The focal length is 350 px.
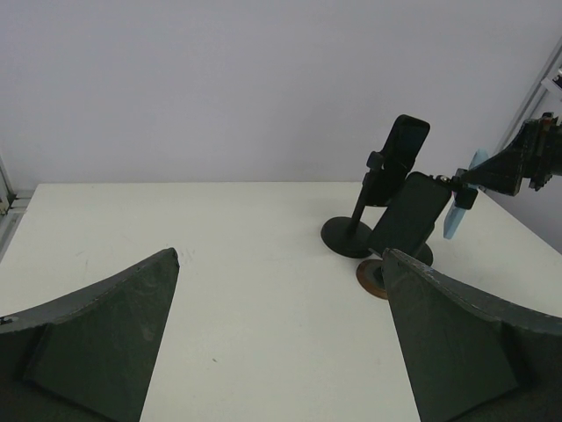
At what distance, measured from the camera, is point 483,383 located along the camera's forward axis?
0.075 metres

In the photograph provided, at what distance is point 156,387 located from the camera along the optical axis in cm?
40.9

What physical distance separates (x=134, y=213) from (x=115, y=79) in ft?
0.792

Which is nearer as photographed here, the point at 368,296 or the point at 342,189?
the point at 368,296

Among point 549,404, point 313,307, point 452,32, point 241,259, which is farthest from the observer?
point 452,32

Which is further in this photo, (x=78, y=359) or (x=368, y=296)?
(x=368, y=296)

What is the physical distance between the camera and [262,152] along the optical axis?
0.776m

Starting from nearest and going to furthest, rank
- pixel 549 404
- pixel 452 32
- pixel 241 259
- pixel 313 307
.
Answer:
pixel 549 404, pixel 313 307, pixel 241 259, pixel 452 32

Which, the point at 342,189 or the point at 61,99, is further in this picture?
the point at 342,189

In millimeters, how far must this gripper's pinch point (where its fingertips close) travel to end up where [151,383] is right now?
357

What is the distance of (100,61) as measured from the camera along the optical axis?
583 mm

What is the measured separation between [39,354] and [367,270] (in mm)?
590

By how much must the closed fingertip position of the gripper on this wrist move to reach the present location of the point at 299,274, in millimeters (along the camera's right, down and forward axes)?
(29, 83, 446)

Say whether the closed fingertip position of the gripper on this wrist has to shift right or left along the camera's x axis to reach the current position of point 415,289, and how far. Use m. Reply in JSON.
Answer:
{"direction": "right", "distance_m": 0.045}

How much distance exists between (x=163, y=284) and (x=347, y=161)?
30.22 inches

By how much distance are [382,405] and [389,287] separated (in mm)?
372

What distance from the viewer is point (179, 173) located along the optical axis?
2.474 feet

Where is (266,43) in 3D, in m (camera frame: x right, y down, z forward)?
(-0.030, -0.321, 0.636)

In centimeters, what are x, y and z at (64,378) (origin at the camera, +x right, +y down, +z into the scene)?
(-4.7, 3.5, 7.3)

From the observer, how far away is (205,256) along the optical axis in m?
0.594

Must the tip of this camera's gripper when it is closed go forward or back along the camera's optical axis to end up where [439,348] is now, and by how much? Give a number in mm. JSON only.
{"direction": "back", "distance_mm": 54}

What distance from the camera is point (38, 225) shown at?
58.9 cm

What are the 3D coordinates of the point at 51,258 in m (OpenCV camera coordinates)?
(-0.364, 0.066, 0.536)

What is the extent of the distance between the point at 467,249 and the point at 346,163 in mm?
336

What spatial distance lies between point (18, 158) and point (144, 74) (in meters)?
0.292

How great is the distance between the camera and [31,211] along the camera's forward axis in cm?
61.4

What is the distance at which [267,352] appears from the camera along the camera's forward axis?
46.9 centimetres
